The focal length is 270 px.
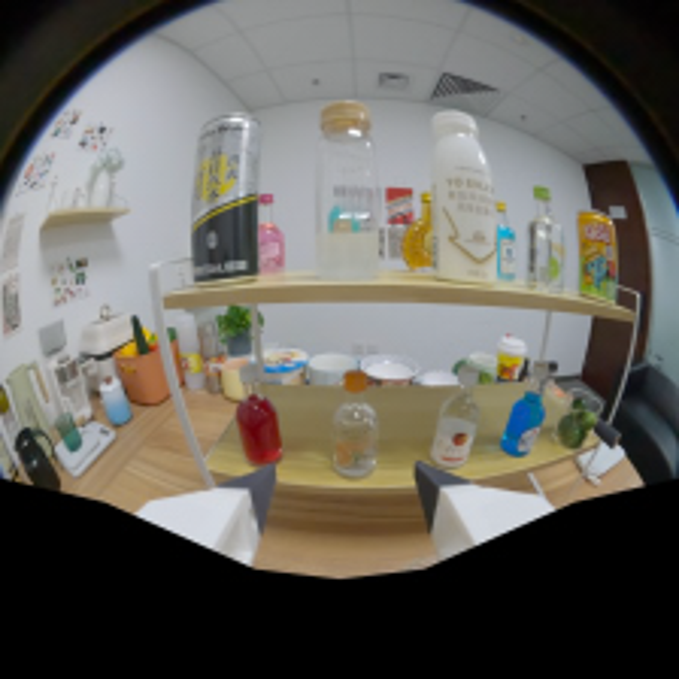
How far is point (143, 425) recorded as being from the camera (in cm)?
49.6

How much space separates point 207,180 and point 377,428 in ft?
0.767

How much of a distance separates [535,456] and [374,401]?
0.223 meters

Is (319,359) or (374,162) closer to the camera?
(374,162)

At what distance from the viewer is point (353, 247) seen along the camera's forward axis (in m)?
0.164

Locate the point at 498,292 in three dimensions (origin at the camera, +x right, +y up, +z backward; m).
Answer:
(0.104, 0.032, -0.149)

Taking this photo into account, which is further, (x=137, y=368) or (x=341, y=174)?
(x=137, y=368)

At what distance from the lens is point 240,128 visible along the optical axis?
13.9 centimetres

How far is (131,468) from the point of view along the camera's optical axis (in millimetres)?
353

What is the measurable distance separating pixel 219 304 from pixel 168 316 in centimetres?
124.6

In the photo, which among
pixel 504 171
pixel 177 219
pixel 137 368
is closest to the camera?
pixel 137 368

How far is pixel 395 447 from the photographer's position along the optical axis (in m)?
0.258

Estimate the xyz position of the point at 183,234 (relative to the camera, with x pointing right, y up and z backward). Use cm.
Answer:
(-84.8, 57.9, -117.0)

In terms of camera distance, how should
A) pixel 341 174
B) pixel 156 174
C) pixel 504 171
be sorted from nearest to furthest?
pixel 341 174, pixel 156 174, pixel 504 171

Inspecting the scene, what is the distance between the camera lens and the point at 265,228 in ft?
0.898

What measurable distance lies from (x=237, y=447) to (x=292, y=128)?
2324 mm

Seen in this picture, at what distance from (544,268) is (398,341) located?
1.962m

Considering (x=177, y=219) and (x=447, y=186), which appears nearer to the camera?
(x=447, y=186)

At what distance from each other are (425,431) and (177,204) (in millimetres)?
1484

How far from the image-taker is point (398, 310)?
2.026 m

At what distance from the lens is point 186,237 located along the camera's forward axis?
120.2 cm

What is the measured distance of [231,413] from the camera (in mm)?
589

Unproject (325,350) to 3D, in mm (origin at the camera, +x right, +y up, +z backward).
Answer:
(-113, -72, -2164)
